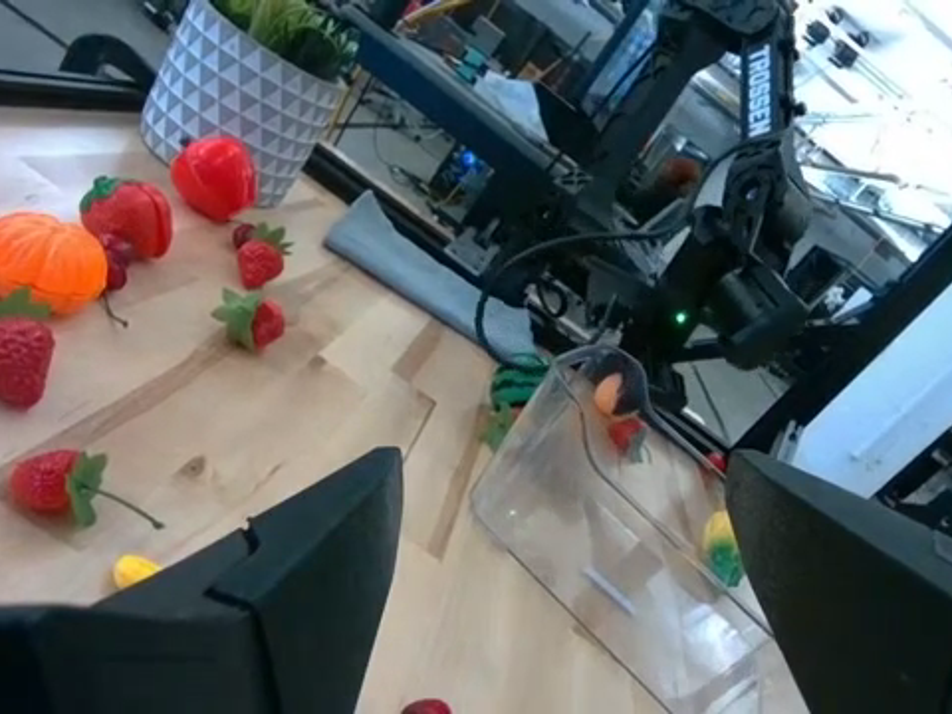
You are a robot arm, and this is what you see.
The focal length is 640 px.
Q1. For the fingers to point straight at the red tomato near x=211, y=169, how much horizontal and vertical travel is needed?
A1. 7.9 inches to the left and 1.3 inches up

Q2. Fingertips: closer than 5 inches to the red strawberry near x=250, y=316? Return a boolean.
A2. False

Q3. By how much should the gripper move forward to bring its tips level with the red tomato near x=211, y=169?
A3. 12.7 inches

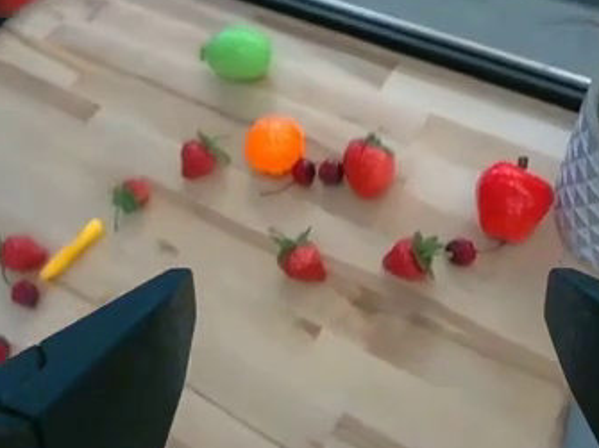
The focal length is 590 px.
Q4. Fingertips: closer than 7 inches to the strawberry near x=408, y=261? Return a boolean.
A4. False

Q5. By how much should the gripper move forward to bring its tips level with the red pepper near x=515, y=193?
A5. 12.0 inches

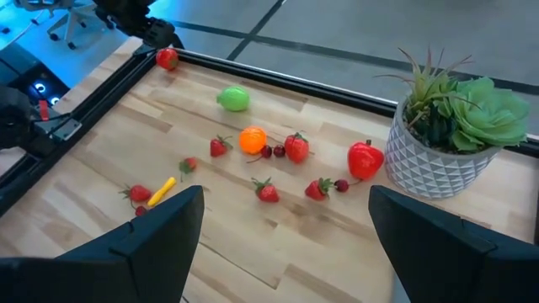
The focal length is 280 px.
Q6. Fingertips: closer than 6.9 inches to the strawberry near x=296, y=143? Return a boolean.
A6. False

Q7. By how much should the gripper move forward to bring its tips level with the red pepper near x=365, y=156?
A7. 12.0 inches

